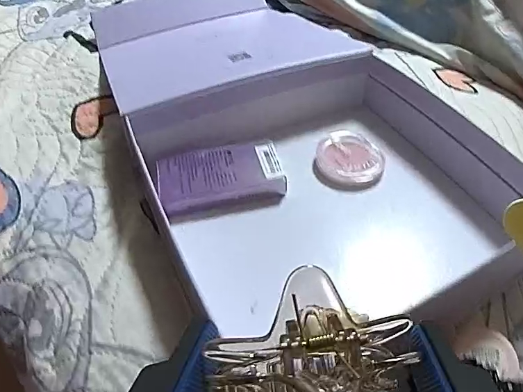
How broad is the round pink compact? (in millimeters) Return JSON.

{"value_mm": 55}

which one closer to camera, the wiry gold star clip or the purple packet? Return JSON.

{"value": "wiry gold star clip"}

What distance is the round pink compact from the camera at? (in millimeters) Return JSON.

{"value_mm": 328}

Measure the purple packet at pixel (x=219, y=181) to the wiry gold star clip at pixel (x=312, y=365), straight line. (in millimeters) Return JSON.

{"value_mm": 213}

